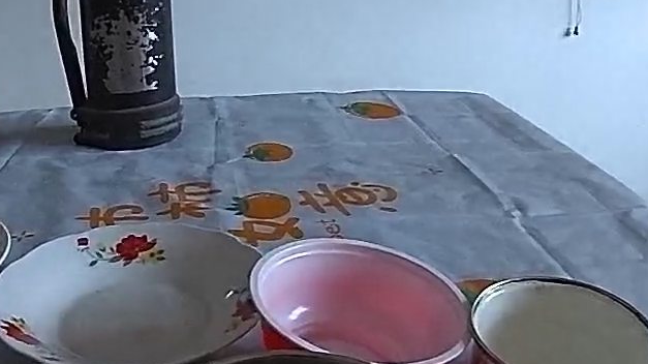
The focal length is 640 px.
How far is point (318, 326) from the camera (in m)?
0.363
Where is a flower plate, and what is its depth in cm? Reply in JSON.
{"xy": [127, 302], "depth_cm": 41.9}
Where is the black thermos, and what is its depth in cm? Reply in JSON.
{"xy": [122, 7], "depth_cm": 66.7}
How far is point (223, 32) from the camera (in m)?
1.967
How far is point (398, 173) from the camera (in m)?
0.635
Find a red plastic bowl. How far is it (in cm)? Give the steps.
Position in the image: (360, 307)
Edge pixels: (250, 275), (470, 328)
Apparent span = sqrt((470 - 250)^2 + (328 - 275)^2) = 226 px
Real span ≈ 11.8 cm
Depth = focal length * real span / apparent span = 640 * 11.8 / 226 = 33.4 cm
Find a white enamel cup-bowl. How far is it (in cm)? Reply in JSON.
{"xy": [566, 349], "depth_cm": 32.6}
